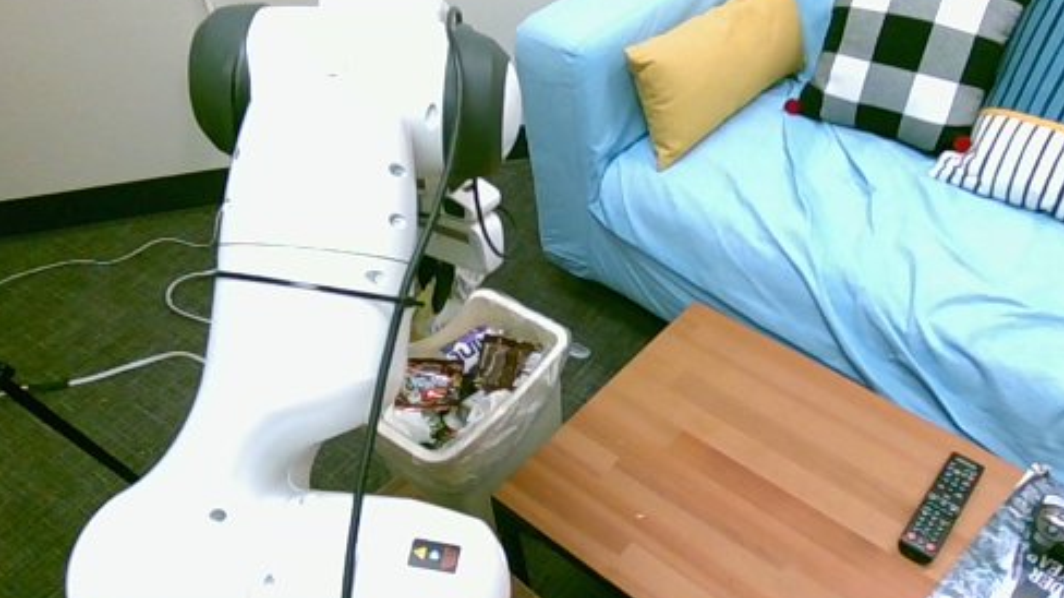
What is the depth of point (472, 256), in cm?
110.2
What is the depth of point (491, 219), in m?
1.093
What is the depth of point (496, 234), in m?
1.095
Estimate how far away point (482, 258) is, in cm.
109.0
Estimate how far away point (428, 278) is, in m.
1.173
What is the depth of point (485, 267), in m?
1.098
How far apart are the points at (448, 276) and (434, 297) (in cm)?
4.0
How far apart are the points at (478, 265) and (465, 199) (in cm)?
8.9
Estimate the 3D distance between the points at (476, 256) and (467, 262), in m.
0.021
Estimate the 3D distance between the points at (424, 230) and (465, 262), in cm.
7.2
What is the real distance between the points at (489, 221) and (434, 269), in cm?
12.4
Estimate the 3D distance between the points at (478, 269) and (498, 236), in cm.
5.0
